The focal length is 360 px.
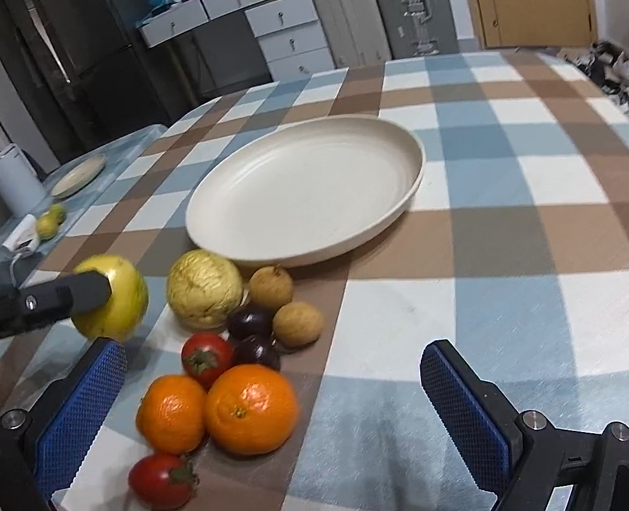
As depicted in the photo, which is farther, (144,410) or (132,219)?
(132,219)

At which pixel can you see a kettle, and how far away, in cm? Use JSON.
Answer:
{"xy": [14, 182], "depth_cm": 87.4}

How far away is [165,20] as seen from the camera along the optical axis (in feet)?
5.889

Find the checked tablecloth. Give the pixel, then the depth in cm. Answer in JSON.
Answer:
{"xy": [549, 261], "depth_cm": 19.0}

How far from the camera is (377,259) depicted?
234mm

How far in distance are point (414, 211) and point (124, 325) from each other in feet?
0.678

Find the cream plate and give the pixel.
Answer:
(397,203)

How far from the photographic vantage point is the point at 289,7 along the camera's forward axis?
5.368 feet

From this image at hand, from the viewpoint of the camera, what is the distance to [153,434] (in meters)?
0.144

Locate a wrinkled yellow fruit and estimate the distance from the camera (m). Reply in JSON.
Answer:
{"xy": [205, 287], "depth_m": 0.201}

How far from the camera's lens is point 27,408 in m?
0.207

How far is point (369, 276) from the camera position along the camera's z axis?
0.741 feet

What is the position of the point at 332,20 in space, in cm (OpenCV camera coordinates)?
(13.0, -125.7, 163.2)

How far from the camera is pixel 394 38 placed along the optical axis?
64.18 inches

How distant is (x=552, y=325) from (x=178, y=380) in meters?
0.198

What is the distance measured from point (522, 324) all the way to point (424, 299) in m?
0.061

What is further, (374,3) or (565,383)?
(374,3)

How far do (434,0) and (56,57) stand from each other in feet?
8.619

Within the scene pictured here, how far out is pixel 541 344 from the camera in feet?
0.514

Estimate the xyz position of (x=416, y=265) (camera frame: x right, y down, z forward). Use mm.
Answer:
(65, 7, 221)

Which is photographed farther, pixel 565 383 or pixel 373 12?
pixel 373 12
